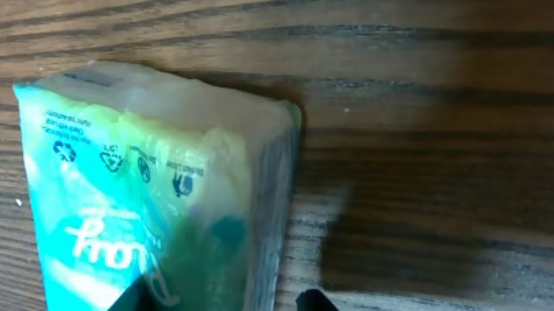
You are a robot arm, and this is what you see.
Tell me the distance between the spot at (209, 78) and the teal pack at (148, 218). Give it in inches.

1.3in.

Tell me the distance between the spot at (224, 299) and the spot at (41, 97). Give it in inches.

2.0in.

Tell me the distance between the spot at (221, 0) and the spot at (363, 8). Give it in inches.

1.1in.

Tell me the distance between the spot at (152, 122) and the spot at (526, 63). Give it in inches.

2.4in.

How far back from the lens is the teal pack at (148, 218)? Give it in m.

0.076m.

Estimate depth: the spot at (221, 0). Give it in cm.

8.5cm.

